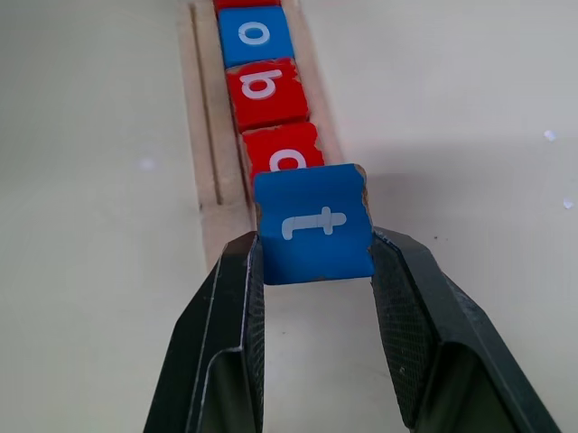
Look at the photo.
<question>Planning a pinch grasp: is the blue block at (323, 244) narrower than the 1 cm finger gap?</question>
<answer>No.</answer>
